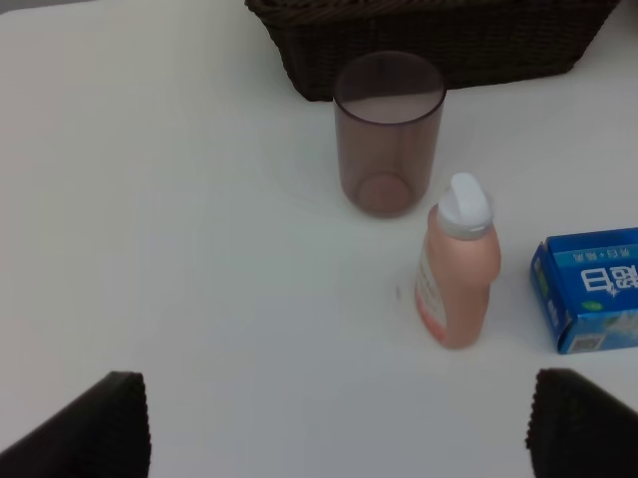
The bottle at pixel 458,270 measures 2 in across.
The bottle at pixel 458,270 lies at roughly 13 in from the camera.
